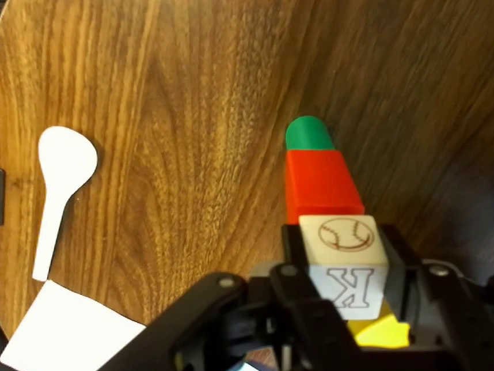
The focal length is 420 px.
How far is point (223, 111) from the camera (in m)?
0.277
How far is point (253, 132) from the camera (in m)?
0.285
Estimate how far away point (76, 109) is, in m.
0.276
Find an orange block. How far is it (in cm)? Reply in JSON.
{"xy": [320, 186], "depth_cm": 19.4}
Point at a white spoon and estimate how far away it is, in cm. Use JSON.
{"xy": [67, 153], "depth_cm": 28.3}
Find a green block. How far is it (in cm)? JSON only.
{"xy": [307, 136], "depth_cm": 25.4}
